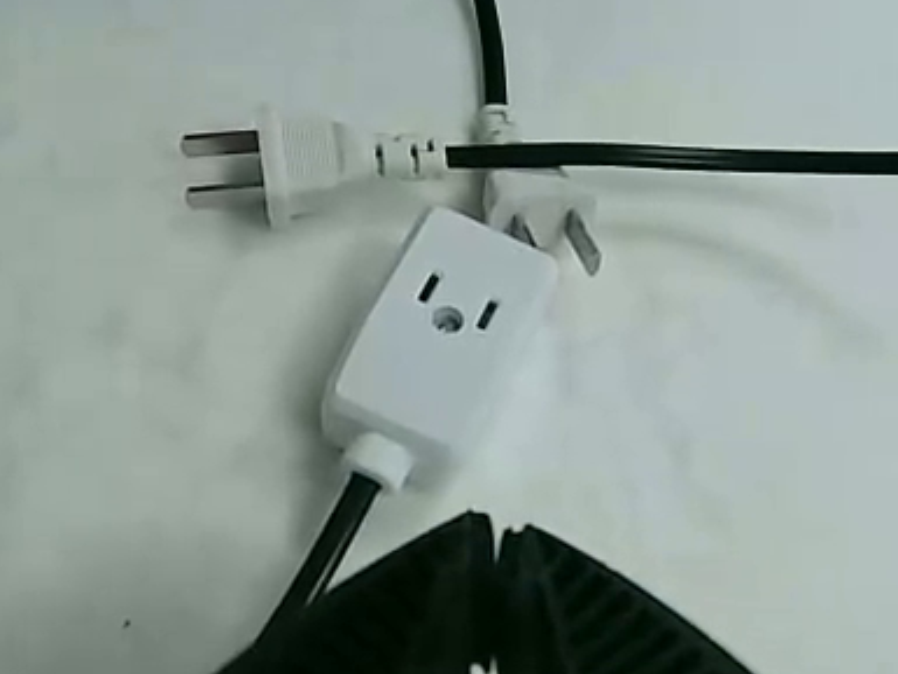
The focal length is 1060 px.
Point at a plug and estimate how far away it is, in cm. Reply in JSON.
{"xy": [418, 383], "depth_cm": 18.4}
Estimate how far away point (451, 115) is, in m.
0.24
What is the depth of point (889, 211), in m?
0.26
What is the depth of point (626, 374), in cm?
21.8
